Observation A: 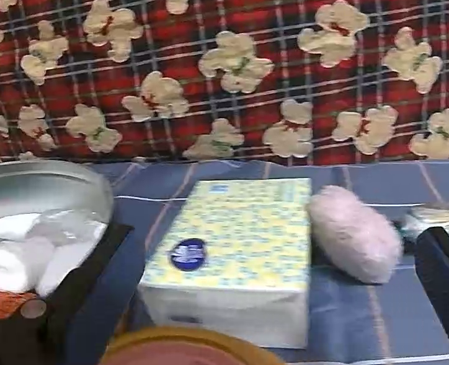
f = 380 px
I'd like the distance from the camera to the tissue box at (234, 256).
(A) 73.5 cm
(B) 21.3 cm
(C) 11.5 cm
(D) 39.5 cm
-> (B) 21.3 cm
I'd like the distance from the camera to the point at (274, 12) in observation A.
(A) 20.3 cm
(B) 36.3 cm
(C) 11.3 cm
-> (B) 36.3 cm
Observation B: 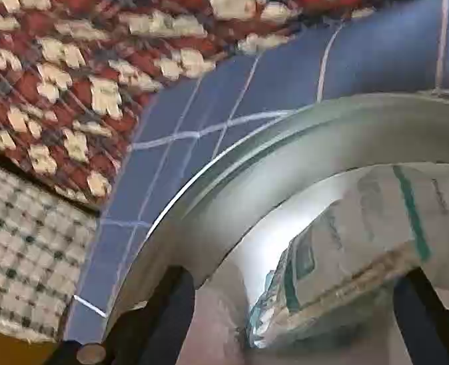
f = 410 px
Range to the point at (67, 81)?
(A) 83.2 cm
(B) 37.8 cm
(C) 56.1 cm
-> (C) 56.1 cm
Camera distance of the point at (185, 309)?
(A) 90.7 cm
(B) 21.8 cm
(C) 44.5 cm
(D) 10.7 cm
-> (D) 10.7 cm
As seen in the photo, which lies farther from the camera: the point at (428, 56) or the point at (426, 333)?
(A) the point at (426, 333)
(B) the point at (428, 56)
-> (B) the point at (428, 56)
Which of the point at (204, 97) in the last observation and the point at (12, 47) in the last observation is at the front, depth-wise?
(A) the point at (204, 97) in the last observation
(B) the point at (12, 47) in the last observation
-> (A) the point at (204, 97) in the last observation
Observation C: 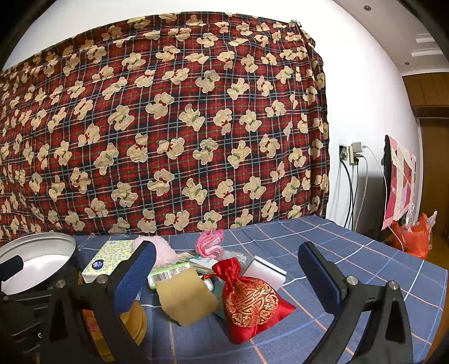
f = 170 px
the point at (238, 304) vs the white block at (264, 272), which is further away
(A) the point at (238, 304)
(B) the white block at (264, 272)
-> (B) the white block at (264, 272)
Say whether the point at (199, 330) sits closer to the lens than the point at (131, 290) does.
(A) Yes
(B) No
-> (B) No
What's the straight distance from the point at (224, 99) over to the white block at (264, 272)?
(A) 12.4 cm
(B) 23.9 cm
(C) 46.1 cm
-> (C) 46.1 cm
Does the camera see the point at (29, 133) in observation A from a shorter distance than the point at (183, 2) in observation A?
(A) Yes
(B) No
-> (B) No
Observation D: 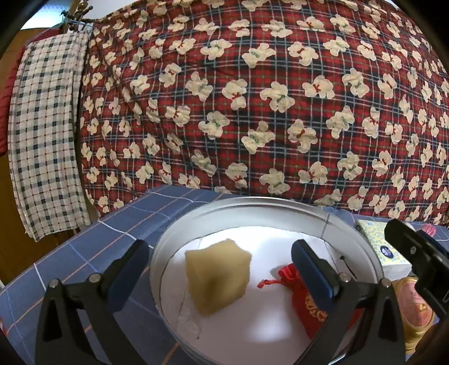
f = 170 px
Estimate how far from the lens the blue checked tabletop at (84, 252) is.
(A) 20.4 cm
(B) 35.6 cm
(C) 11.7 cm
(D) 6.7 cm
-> (A) 20.4 cm
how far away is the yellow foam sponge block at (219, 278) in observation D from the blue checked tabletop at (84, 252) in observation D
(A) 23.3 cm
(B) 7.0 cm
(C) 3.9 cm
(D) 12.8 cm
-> (A) 23.3 cm
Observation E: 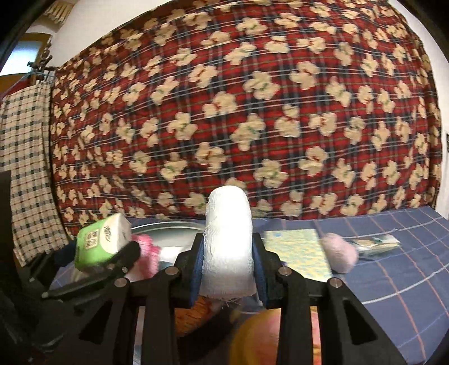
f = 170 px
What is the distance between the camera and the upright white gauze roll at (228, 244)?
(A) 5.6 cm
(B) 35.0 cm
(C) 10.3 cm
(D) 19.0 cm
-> (C) 10.3 cm
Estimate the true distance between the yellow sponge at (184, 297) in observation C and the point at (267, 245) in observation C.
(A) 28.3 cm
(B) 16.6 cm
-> (A) 28.3 cm
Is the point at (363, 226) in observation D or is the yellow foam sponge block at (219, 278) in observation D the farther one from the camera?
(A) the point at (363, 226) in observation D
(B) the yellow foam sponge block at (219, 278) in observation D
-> (A) the point at (363, 226) in observation D
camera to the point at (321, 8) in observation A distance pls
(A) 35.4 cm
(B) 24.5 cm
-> (A) 35.4 cm
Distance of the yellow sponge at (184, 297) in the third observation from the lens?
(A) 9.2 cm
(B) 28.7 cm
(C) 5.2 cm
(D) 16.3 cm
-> (D) 16.3 cm
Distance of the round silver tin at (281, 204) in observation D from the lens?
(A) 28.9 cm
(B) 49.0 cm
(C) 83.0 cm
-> (A) 28.9 cm
